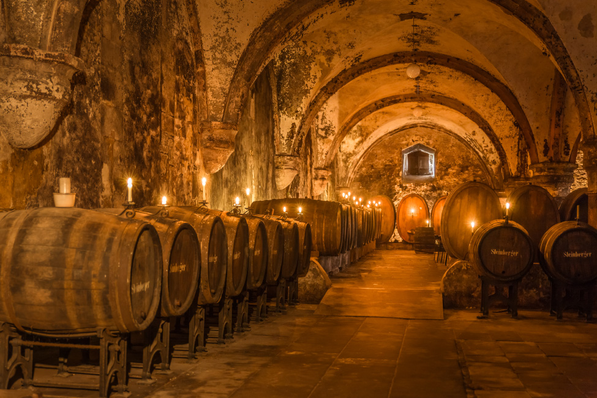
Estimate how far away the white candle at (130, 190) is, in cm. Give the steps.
Edge pixels: (129, 177), (130, 203)
True span ≈ 16.3 cm
Apparent span = √((130 - 129)² + (203 - 177)²) = 26 px
Focal length ≈ 570 px
Depth = focal length × true span / apparent span = 570 × 16.3 / 26 = 357.3 cm
